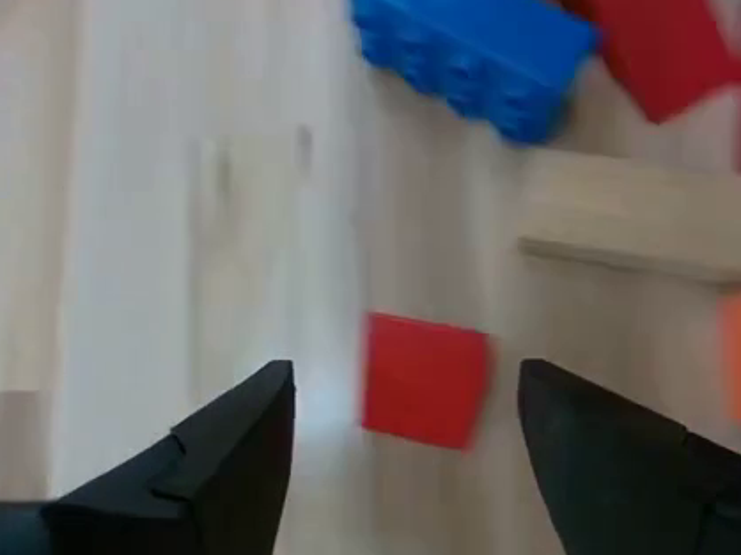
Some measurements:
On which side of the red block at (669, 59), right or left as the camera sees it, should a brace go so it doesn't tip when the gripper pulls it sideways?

Left.

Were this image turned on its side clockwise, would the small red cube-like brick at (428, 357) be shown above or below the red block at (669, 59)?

Above.

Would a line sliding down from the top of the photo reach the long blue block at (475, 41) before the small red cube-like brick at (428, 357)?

Yes.

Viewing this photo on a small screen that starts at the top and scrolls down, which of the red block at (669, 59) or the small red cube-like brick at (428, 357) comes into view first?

The red block.

